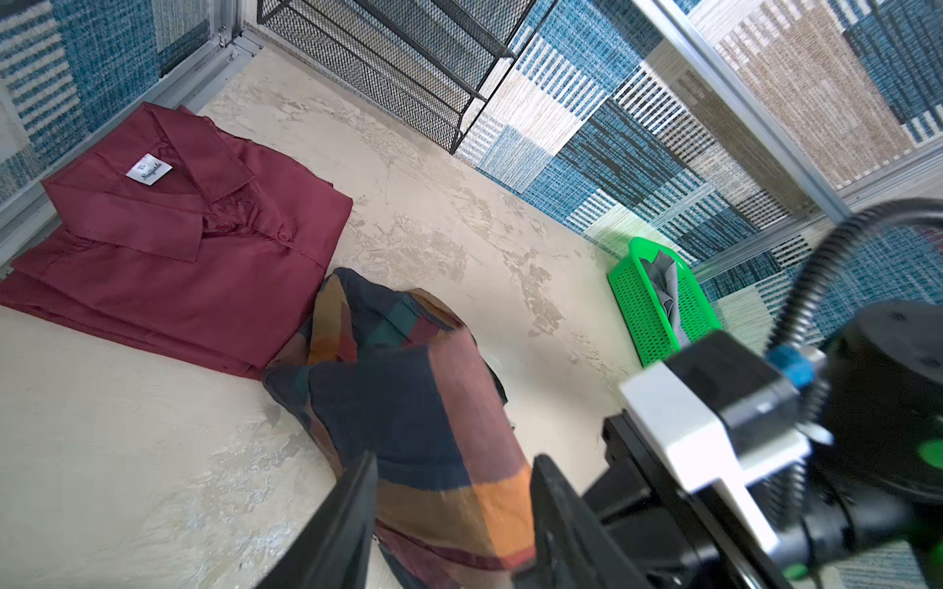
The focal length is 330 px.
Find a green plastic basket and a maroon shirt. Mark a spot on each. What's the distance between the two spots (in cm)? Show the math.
Green plastic basket: at (646, 320), depth ≈ 70.3 cm
Maroon shirt: at (181, 268), depth ≈ 32.7 cm
Gap in the image plane ≈ 68.9 cm
Depth gap = 70.3 - 32.7 = 37.6 cm
Straight-line distance = sqrt(gap in the image plane^2 + depth gap^2) = sqrt(68.9^2 + 37.6^2) = 78.5 cm
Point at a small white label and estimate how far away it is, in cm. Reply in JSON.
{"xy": [149, 168], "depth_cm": 34.6}
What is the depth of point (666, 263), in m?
0.674
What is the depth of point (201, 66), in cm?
52.0
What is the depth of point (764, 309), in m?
0.782
